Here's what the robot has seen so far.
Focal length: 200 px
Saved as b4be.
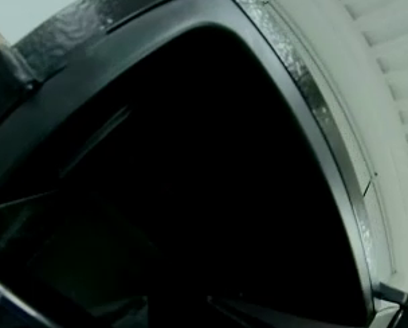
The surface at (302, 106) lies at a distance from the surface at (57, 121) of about 10.9 cm.
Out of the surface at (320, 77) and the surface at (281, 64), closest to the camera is the surface at (281, 64).
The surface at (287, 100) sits 9.9 cm from the camera.
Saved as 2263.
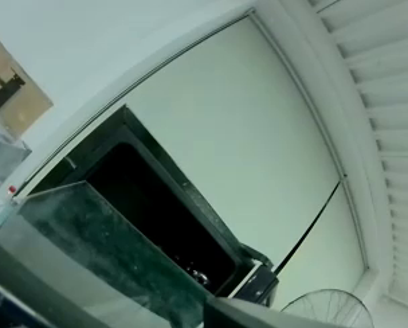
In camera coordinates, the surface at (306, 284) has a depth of 168.8 cm.
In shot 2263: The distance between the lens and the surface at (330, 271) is 188.6 cm.
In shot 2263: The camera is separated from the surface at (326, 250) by 182.6 cm.
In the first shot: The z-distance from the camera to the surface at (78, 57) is 5.8 cm.
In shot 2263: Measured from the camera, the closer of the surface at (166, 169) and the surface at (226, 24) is the surface at (166, 169).
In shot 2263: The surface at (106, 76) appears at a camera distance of 83.3 cm.
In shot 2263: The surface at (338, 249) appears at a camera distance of 194.2 cm.
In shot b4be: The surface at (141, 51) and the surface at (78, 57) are 2.2 cm apart.
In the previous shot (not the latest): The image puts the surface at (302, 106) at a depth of 10.3 cm.
